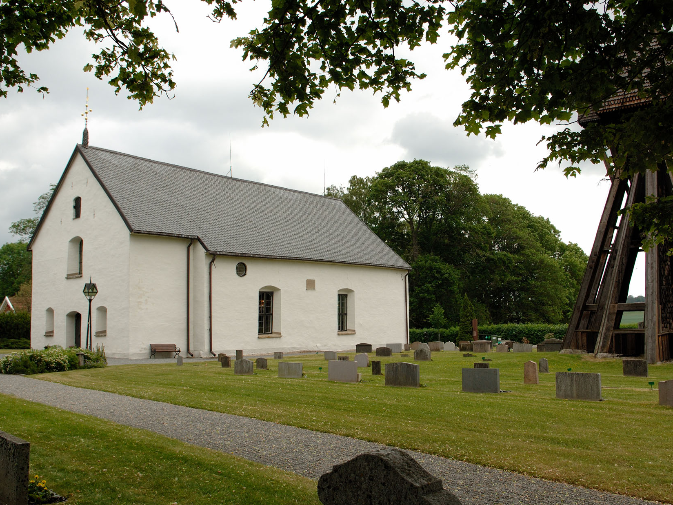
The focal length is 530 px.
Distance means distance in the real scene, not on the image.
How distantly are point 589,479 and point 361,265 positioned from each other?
75.2 feet

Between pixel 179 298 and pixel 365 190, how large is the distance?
26861mm

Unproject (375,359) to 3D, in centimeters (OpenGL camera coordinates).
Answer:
(155, -423, -2092)

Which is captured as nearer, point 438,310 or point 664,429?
point 664,429

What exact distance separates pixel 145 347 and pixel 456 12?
18305 millimetres

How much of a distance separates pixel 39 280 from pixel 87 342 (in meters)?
6.95

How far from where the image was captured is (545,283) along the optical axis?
39.5 metres

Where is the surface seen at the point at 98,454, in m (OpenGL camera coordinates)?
(-2.81, -2.40, -6.36)

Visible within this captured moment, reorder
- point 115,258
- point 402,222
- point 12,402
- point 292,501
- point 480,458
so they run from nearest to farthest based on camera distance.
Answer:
point 292,501 < point 480,458 < point 12,402 < point 115,258 < point 402,222

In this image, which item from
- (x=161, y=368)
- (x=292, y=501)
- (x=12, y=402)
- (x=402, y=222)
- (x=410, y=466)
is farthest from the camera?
(x=402, y=222)

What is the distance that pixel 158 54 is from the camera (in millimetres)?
6930

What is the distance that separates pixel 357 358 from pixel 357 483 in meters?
13.7

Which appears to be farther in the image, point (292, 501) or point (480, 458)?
point (480, 458)

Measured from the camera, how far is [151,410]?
935cm

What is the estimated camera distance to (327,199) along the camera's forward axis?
33.2 metres

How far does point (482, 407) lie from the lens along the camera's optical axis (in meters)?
9.09

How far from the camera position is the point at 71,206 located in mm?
24131

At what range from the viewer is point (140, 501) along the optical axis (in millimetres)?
4905

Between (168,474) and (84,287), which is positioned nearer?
(168,474)

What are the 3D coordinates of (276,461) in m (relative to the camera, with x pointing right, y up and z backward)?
(-0.69, -2.43, -6.14)

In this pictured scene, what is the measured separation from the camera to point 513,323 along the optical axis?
34.2m

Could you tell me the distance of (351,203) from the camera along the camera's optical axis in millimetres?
46113

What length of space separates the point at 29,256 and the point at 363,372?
5428 centimetres
